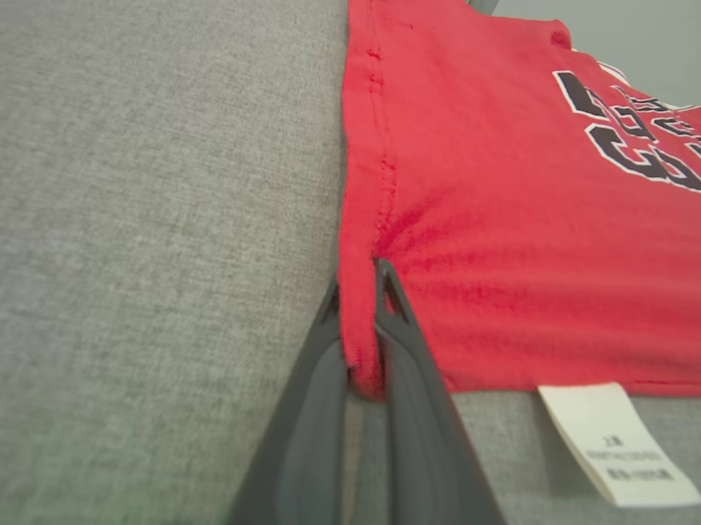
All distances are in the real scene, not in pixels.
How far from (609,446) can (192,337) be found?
10.2 centimetres

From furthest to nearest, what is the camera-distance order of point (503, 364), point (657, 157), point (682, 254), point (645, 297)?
point (657, 157) → point (682, 254) → point (645, 297) → point (503, 364)

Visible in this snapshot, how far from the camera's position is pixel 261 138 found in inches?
4.57

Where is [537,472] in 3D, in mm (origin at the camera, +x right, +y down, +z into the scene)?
(46, 52, 86)

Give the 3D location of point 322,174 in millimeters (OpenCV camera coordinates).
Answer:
(-9, -29, 115)

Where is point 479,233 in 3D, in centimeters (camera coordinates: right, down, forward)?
(4.3, -1.0, 11.9)

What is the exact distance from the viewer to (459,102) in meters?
0.16

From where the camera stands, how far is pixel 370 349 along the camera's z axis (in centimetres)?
7.8

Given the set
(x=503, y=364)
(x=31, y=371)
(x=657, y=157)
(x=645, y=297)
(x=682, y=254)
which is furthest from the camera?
(x=657, y=157)

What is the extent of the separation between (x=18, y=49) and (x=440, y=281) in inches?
6.16

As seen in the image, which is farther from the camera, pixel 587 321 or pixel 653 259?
pixel 653 259

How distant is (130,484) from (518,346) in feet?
0.32

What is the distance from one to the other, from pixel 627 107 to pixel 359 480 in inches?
10.87

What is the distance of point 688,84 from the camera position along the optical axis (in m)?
0.57

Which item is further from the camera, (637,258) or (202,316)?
(637,258)

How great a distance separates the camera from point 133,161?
0.10 meters

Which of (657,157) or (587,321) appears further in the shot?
(657,157)

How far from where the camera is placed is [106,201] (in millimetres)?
90

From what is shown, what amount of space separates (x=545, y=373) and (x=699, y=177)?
0.599ft

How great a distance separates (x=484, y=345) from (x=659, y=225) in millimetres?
119

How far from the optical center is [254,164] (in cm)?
10.9

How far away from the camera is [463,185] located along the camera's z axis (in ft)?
0.42

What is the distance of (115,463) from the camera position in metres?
0.07
